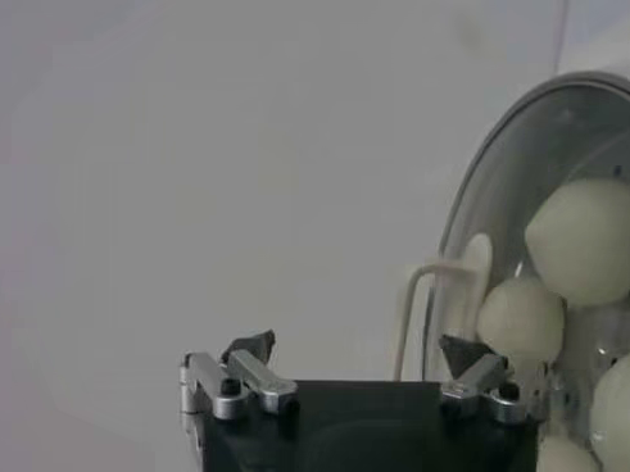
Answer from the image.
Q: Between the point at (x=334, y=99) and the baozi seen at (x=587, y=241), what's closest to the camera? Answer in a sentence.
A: Of the two, the point at (x=334, y=99) and the baozi seen at (x=587, y=241), the one nearest the camera is the baozi seen at (x=587, y=241).
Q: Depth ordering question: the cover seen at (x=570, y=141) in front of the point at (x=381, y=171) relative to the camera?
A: yes
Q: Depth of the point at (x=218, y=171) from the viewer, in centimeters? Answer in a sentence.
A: Measured from the camera, the point at (x=218, y=171) is 62.6 centimetres away.
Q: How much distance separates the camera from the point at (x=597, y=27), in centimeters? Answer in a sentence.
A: The z-distance from the camera to the point at (x=597, y=27) is 54.7 centimetres.
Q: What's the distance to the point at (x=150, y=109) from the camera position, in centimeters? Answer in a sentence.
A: In this image, the depth of the point at (x=150, y=109) is roughly 62.1 centimetres.
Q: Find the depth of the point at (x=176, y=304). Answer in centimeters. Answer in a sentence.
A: The camera is separated from the point at (x=176, y=304) by 63.7 centimetres.
